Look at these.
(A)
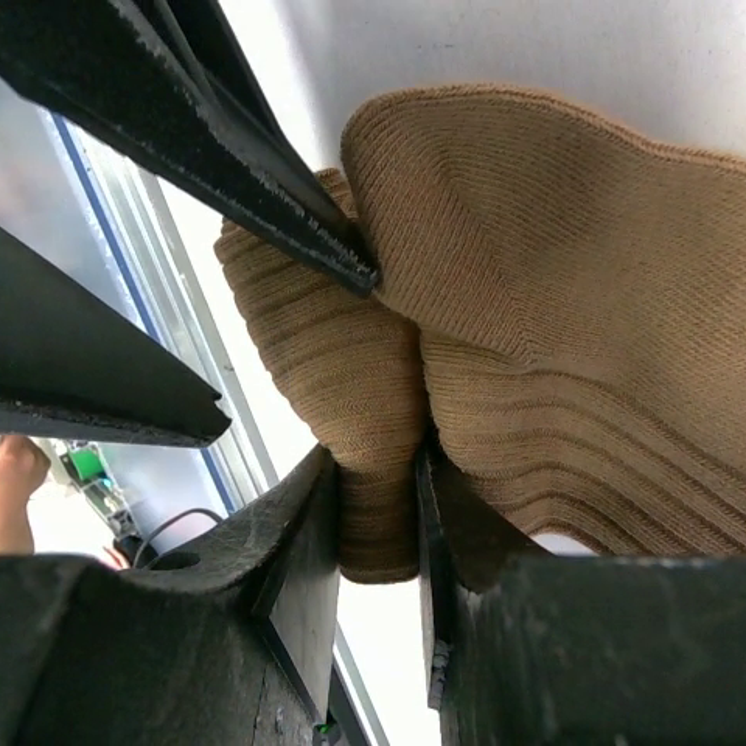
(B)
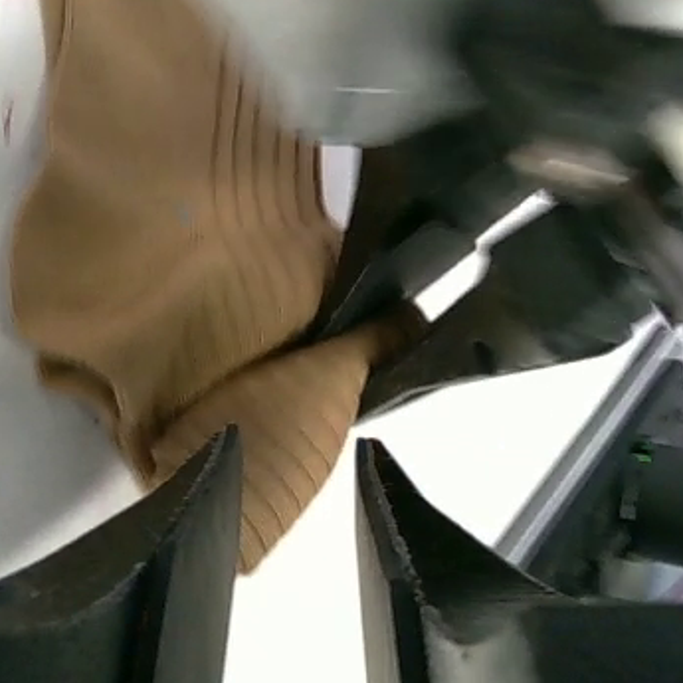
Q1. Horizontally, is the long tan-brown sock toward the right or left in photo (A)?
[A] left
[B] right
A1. [B]

